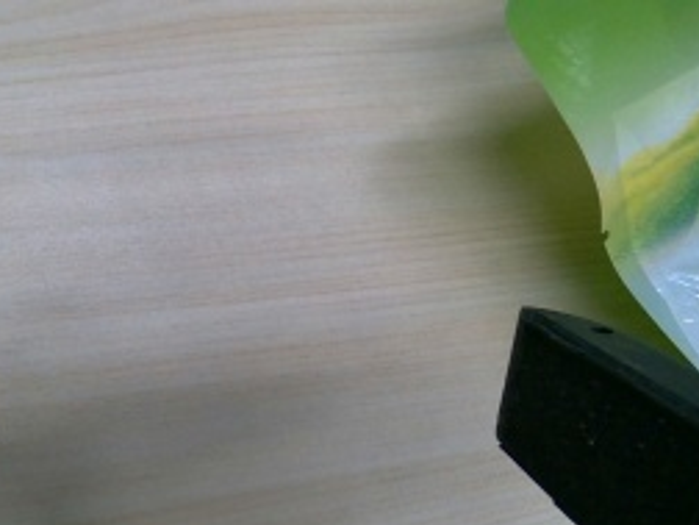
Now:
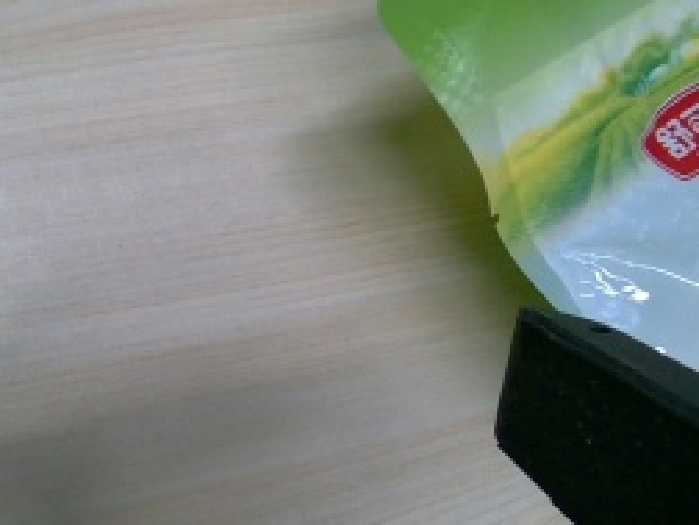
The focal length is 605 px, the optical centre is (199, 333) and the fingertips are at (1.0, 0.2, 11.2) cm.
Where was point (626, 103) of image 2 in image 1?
out of view
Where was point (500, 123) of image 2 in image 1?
[618, 139]
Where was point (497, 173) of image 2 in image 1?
[612, 190]
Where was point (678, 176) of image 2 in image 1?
out of view
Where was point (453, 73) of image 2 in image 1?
[577, 87]
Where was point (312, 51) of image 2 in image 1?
[413, 61]
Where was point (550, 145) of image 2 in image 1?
[663, 165]
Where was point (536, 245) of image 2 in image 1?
[642, 266]
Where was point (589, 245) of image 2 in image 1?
[694, 269]
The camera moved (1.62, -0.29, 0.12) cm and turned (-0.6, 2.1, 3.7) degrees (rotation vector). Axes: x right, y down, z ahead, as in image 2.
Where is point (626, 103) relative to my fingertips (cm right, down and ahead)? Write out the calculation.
In image 1: out of view, so can't triangulate
Depth by eye ~ 14.3 cm
Right of the camera = (x - centre x) * depth / focal length = (626 - 199) * 14.3 / 605 = 10.1 cm
Down from the camera = (y - centre y) * depth / focal length = (103 - 333) * 14.3 / 605 = -5.4 cm
Offset = (right, down, depth) - fingertips = (10.1, -5.4, 14.3) - (1.0, 0.2, 11.2) = (9.1, -5.6, 3.1) cm
Is that point where the fingertips would close? no
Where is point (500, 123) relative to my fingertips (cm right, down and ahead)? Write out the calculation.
In image 1: (618, 139)
Lens distortion: small
Corrected for the turn = (618, 139) rotated by (0.6, -2.1, -3.7) degrees = (574, 111)
Disparity in x = 574 - 500 = 74 px
Pixels from centre = 574 - 199 = 375 px
Depth = (focal length * move right - pixels from centre * move ahead) / disparity = (605 * 1.62 - 375 * 0.12) / 74 = (980.1 - 45) / 74 = 935.1 / 74 = 12.6 cm
Right of the camera = (x - centre x) * depth / focal length = (500 - 199) * 12.6 / 605 = 6.3 cm
Down from the camera = (y - centre y) * depth / focal length = (123 - 333) * 12.6 / 605 = -4.4 cm
Offset = (right, down, depth) - fingertips = (6.3, -4.4, 12.6) - (1.0, 0.2, 11.2) = (5.3, -4.6, 1.4) cm
Is that point where the fingertips would close? no
